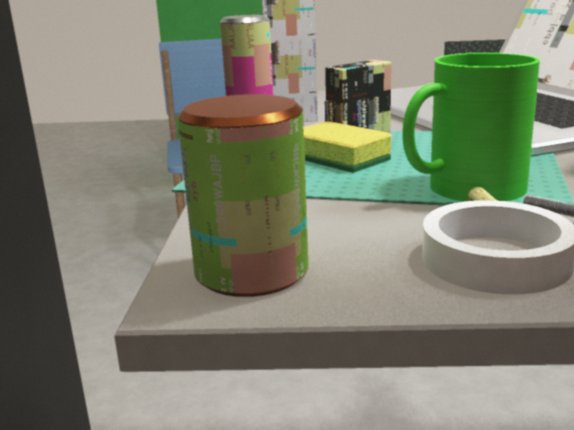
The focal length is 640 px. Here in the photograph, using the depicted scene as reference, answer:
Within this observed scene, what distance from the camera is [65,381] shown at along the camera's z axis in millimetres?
1171

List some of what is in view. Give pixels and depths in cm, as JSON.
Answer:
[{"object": "can", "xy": [246, 193], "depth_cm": 35.9}, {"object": "bolt", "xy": [568, 209], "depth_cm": 46.7}, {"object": "sponge", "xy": [345, 146], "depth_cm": 59.5}, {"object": "mug", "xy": [477, 124], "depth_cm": 49.0}]

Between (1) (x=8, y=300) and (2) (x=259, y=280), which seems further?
(1) (x=8, y=300)

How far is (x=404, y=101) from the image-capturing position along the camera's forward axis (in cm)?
83.5

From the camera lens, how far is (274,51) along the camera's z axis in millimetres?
781

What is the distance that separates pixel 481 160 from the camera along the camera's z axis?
499 mm

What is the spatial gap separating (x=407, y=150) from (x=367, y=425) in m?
1.292

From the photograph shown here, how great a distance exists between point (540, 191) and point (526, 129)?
0.062 meters

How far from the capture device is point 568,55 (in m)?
0.846

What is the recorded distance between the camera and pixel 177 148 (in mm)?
2524

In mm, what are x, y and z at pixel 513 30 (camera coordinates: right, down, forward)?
(339, -276, 954)

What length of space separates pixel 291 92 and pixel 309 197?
0.952 ft

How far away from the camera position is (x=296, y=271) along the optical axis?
393 millimetres

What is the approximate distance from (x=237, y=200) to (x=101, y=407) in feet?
5.193

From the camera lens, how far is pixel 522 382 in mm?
1779

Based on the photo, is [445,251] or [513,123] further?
[513,123]

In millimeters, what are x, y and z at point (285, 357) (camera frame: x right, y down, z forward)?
(-1, 80, 358)
